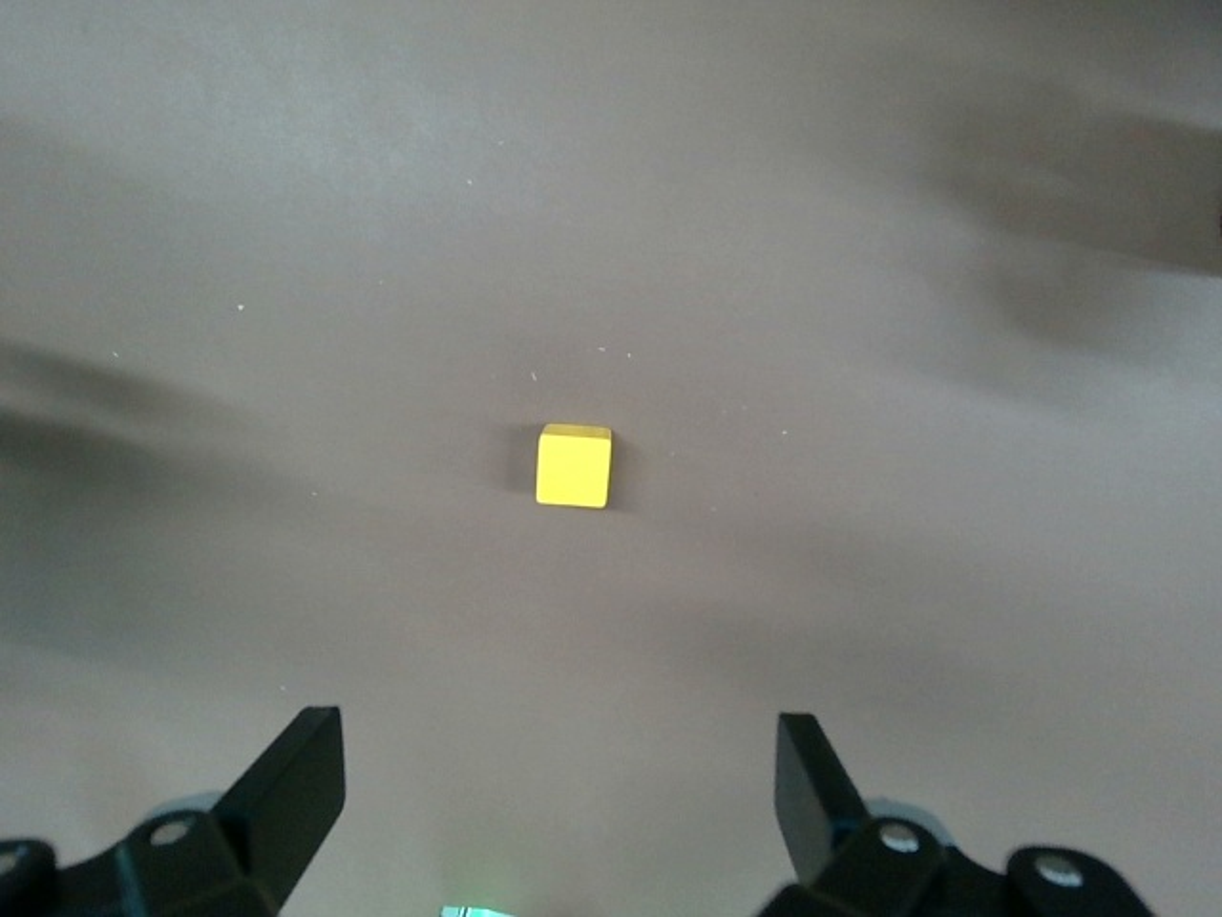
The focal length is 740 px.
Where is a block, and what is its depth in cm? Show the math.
Location: (573, 467)
Endpoints: (570, 507), (577, 425)
Apparent size = √((577 - 570)² + (507 - 425)²) = 82 px
True size ≈ 5.8 cm
Depth = focal length · true size / apparent size = 740 · 5.8 / 82 = 52.3 cm
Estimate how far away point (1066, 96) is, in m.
0.51
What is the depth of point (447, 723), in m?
0.61
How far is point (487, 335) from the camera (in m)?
0.55
